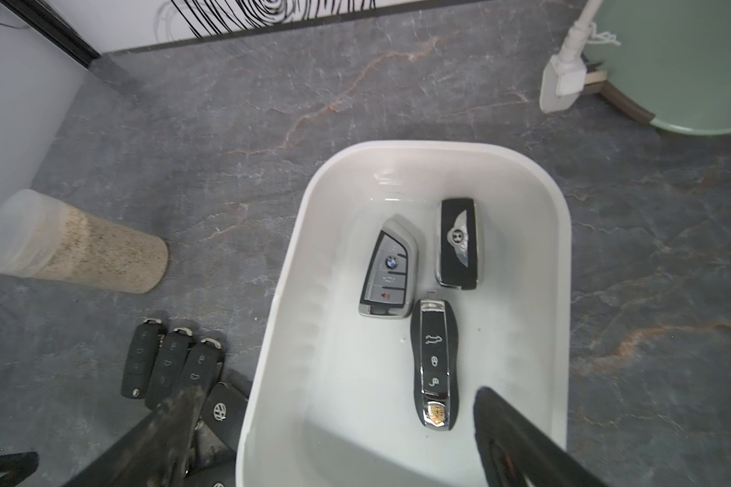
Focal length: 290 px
Question: Is the box at (288, 287) still farther away than 6.8 cm along the line the tool tip is pointing? Write 1 for yes and 0 for no.
Answer: 1

Question: If you want to line up with the long black chrome-tipped car key at (435, 361), is it a left or a right move?
Answer: right

Question: sideways offset the box at (288, 287) vs gripper
Answer: left 3 cm

